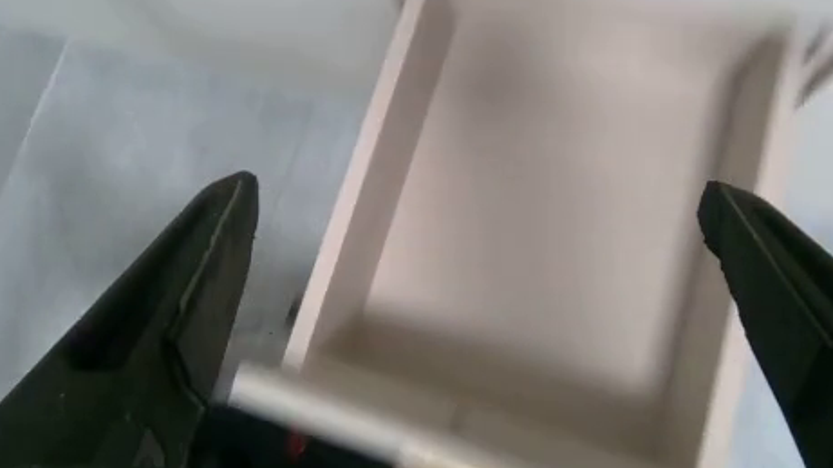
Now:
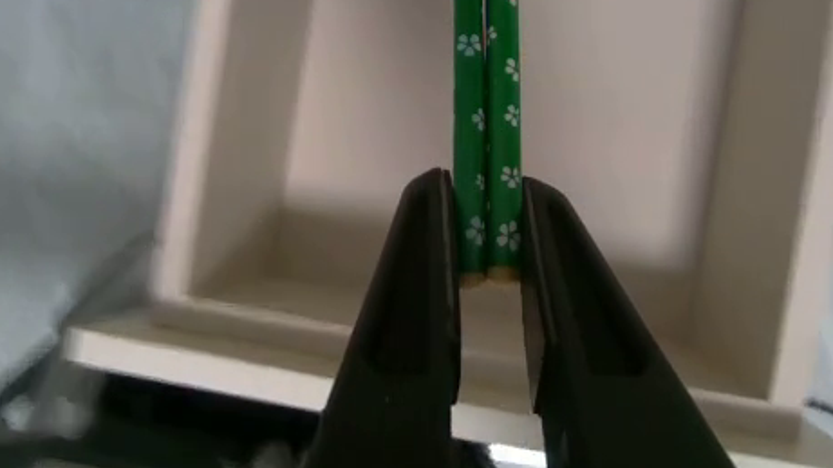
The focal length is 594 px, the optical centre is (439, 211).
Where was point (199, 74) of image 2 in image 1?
[334, 216]
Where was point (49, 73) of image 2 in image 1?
[179, 175]
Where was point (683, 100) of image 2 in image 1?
[664, 271]
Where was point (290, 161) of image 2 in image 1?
[373, 277]
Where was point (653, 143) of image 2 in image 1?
[639, 300]
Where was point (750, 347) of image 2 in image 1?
[685, 455]
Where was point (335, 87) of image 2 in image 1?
[413, 228]
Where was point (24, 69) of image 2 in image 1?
[160, 170]
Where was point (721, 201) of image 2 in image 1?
[684, 349]
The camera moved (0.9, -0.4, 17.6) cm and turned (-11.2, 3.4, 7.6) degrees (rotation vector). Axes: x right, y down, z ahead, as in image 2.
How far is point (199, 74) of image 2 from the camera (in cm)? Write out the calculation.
Same point in image 1: (334, 216)
Lens distortion: small
With the camera's turn undone = (334, 216) rotated by (11.2, -3.4, -7.6) degrees = (289, 115)
Disparity in x = 289 − 199 = 90 px
Pixels from centre = 289 − 439 = -150 px
Depth = (focal length × move right − pixels from centre × move ahead) ÷ disparity = (594 × 0.9 − (-150) × 17.6) ÷ 90 = (534.6 − (-2640)) ÷ 90 = 3174.6 ÷ 90 = 35.3 cm
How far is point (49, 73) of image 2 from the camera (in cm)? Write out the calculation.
Same point in image 1: (179, 175)
Lens distortion: small
With the camera's turn undone = (179, 175) rotated by (11.2, -3.4, -7.6) degrees = (118, 93)
Disparity in x = 118 − 49 = 69 px
Pixels from centre = 118 − 439 = -321 px
Depth = (focal length × move right − pixels from centre × move ahead) ÷ disparity = (594 × 0.9 − (-321) × 17.6) ÷ 69 = (534.6 − (-5649.6)) ÷ 69 = 6184.2 ÷ 69 = 89.6 cm
